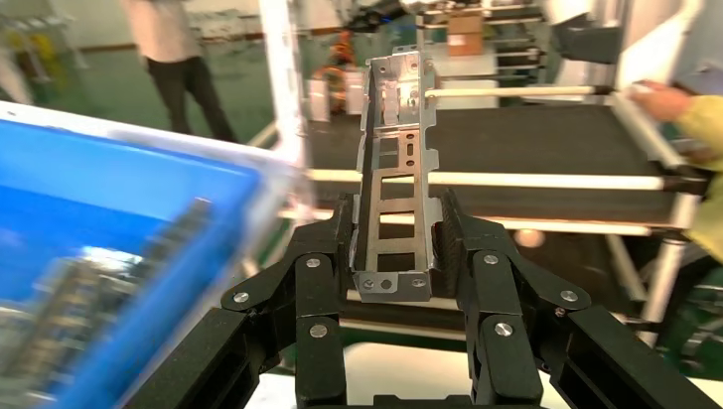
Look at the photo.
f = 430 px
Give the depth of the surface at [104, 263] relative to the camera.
The depth is 0.33 m.

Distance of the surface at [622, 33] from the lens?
The depth is 1.76 m.

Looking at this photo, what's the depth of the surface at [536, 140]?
Close to 1.24 m.

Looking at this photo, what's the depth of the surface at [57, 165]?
I'd estimate 0.43 m.

